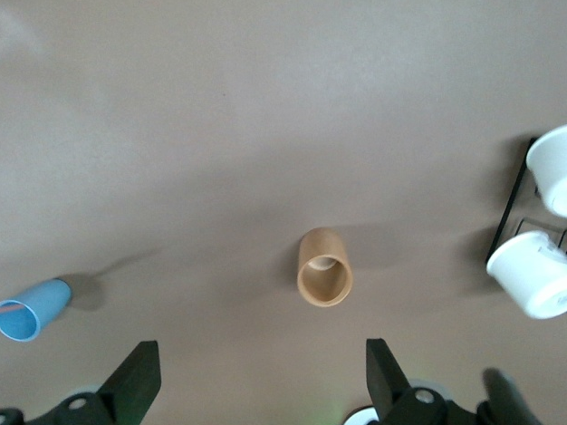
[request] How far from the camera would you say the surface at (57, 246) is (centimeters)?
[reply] 66.0 centimeters
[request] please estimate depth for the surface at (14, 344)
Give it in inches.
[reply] 28.8 inches
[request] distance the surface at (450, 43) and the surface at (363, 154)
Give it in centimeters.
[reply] 20.4 centimeters
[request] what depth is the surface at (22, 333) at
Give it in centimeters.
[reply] 60.8 centimeters
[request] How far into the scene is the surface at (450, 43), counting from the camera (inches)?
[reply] 20.5 inches
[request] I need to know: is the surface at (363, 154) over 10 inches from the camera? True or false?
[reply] true
